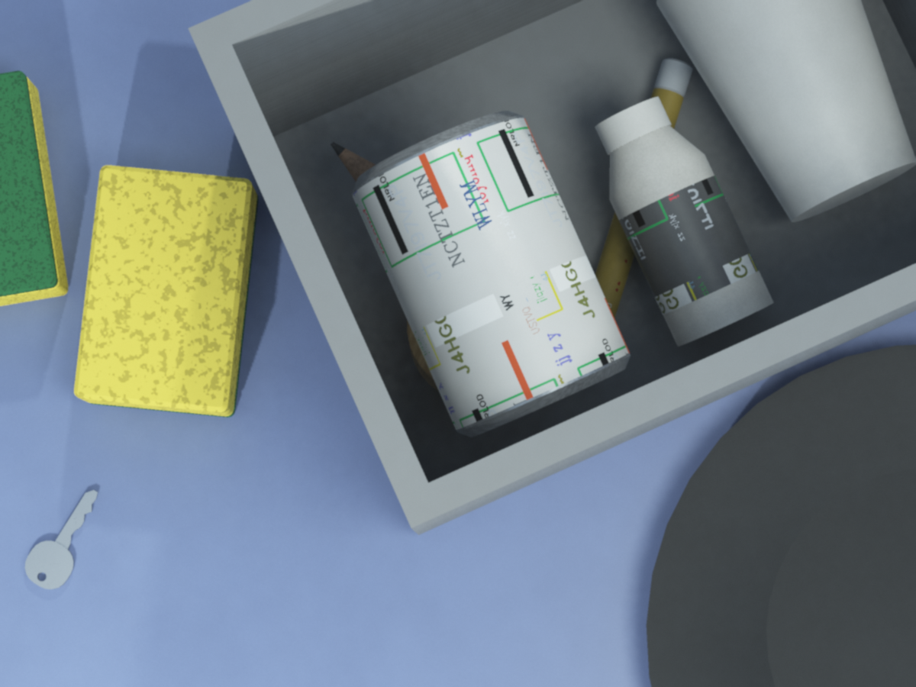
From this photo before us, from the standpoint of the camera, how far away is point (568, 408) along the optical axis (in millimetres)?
917

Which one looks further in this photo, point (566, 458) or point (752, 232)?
point (752, 232)

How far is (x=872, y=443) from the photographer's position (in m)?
0.910

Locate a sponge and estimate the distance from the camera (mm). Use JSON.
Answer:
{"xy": [166, 291], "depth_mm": 890}

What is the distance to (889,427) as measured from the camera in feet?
2.984

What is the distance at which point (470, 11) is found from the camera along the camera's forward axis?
34.21 inches

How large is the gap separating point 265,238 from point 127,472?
0.120 metres

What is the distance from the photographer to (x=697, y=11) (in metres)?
0.872

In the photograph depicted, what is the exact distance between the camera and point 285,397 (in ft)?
3.020

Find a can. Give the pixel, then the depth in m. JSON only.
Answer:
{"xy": [489, 272], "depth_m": 0.780}

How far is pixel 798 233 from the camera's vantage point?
92.6cm

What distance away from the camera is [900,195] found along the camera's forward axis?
92.8 centimetres

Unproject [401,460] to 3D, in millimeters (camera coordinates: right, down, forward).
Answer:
(-20, 42, 748)

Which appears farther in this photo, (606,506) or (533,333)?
(606,506)

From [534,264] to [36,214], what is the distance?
9.45 inches

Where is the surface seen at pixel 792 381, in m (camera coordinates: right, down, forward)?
(0.145, 0.016, 0.904)

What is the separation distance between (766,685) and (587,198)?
0.744 ft

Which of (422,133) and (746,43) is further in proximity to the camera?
(422,133)

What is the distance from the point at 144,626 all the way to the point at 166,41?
0.260 m
